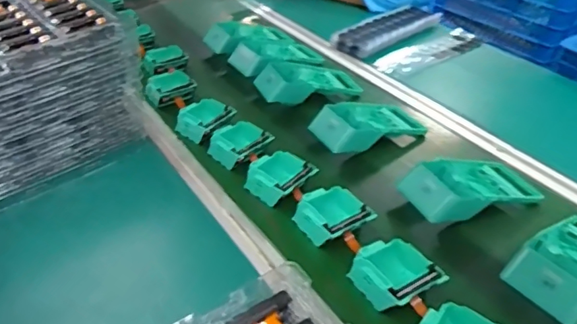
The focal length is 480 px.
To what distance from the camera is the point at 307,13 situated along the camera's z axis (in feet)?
4.446

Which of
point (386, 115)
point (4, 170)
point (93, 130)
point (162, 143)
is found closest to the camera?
point (4, 170)

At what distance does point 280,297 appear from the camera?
468mm

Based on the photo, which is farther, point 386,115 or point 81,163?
point 386,115

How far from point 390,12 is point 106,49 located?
792mm

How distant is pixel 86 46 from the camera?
1.949 feet

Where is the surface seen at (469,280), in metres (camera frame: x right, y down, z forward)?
(0.204, 0.136, 0.624)

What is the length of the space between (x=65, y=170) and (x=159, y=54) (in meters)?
0.348

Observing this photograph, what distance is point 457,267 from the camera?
641mm

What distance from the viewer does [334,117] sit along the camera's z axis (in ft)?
2.537

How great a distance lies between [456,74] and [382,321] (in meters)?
0.692

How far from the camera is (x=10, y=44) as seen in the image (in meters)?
0.565

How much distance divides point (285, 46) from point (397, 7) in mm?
347

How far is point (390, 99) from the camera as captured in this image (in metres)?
0.977

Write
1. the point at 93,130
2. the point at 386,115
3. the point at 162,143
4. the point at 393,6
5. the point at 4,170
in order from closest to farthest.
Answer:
the point at 4,170
the point at 93,130
the point at 162,143
the point at 386,115
the point at 393,6

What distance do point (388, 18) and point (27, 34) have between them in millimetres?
842

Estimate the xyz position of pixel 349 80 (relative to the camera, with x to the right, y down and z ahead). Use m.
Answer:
(0.112, -0.160, 0.961)

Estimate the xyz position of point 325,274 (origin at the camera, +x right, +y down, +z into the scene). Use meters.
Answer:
(0.040, 0.135, 0.610)

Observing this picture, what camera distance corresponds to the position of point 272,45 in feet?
3.361

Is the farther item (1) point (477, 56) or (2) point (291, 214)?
(1) point (477, 56)

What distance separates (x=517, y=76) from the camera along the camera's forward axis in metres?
1.128

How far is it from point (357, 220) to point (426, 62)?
1.841 feet

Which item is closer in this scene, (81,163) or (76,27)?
(76,27)
